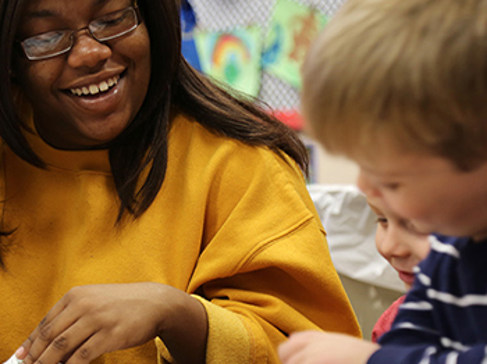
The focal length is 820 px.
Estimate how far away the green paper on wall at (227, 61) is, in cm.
223.6
